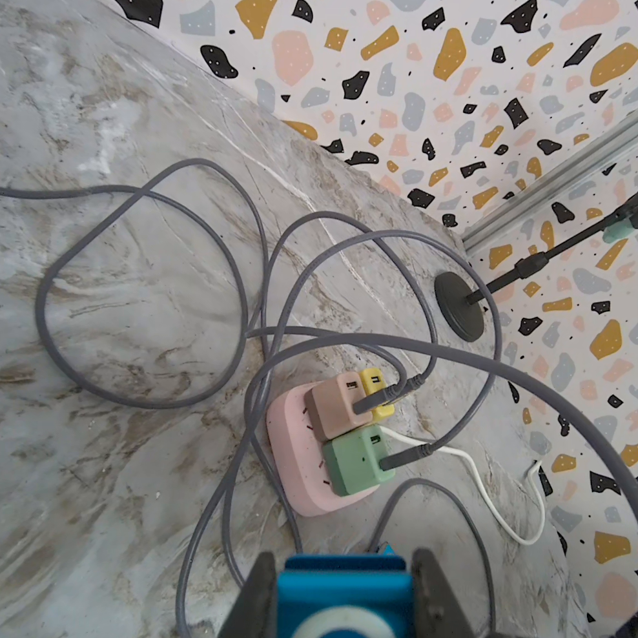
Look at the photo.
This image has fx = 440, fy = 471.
Give your best guess for how wide the green charger at [354, 453] is. In inches, please. Answer in a sentence. To fit around the green charger at [354, 453], the fingers should spread 1.9 inches.
Compute the depth of the pink power strip at [289, 427] in camera coordinates. In inches, please. Answer in a sentence. The z-distance from the camera to the pink power strip at [289, 427] is 13.2 inches.
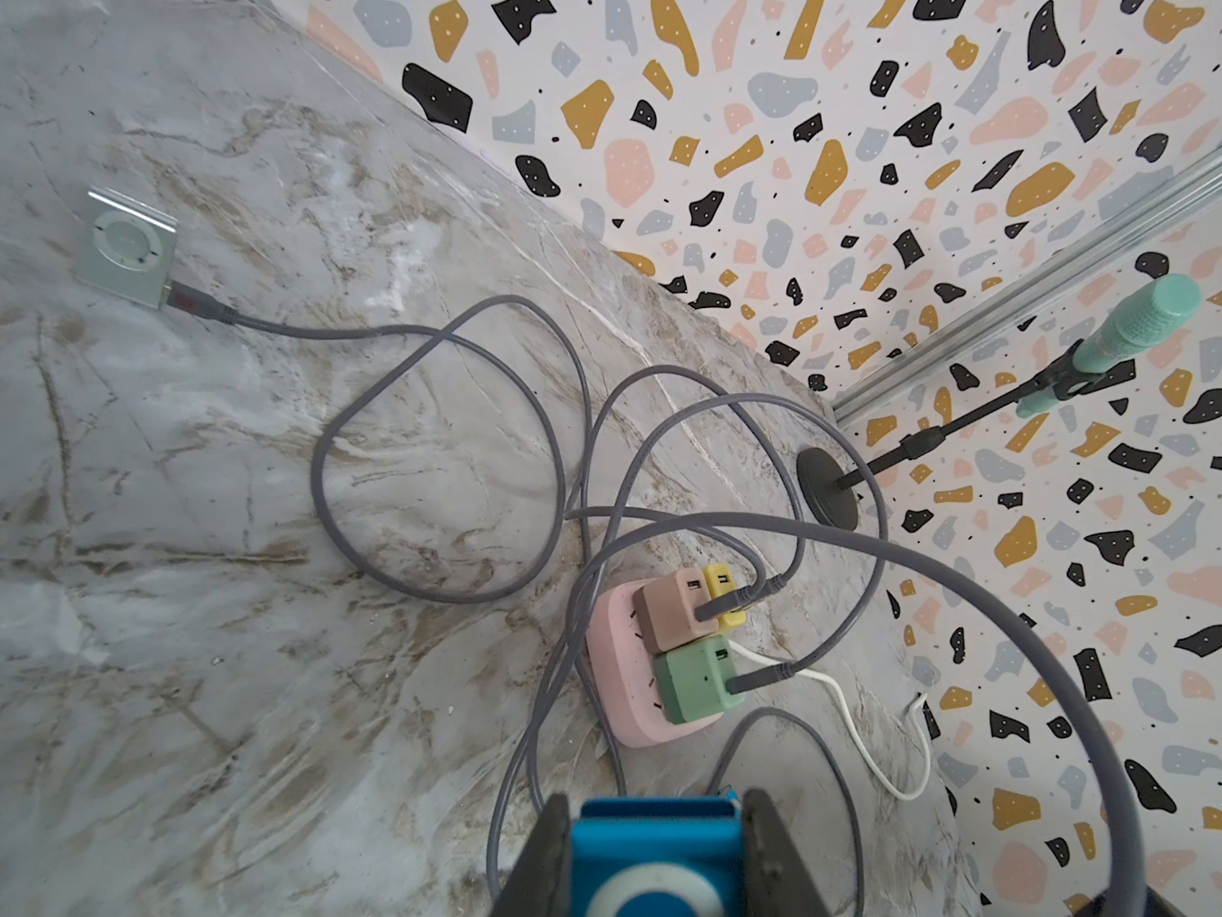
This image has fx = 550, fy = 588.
Compute the depth of the pink power block at [619, 659] in camera coordinates. In inches, please. Answer in a sentence. The z-distance from the camera to the pink power block at [619, 659] is 13.2 inches.
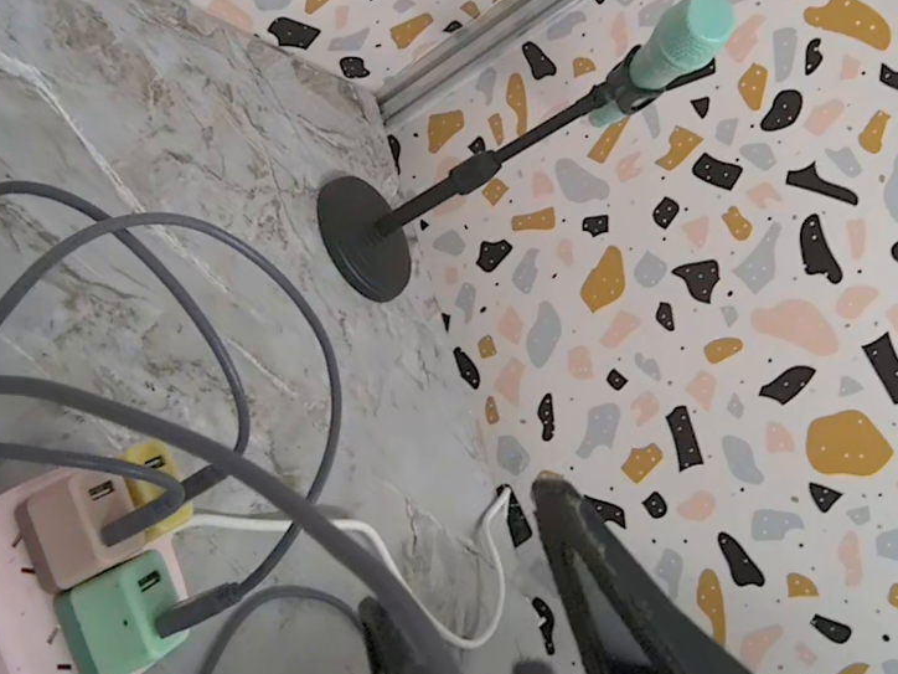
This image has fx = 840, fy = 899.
Compute the depth of the green charger at [113, 606] in camera coordinates. In inches, please. Answer in a sentence. The z-distance from the camera to the green charger at [113, 606] is 13.8 inches.
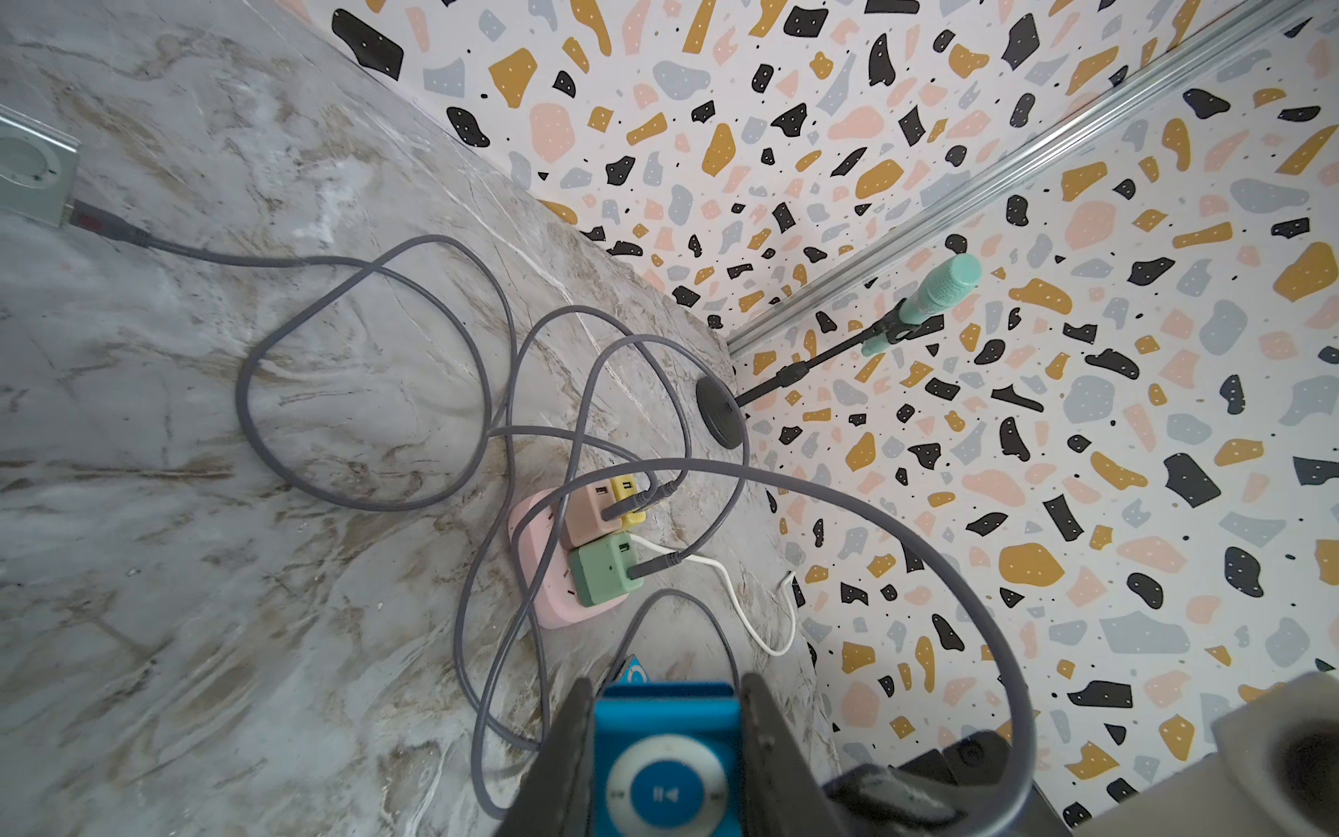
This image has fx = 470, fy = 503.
Compute the depth of the pink power block at [560, 608] in camera coordinates. In inches, please. Answer in a sentence. The z-distance from the camera to the pink power block at [560, 608] is 13.2 inches.
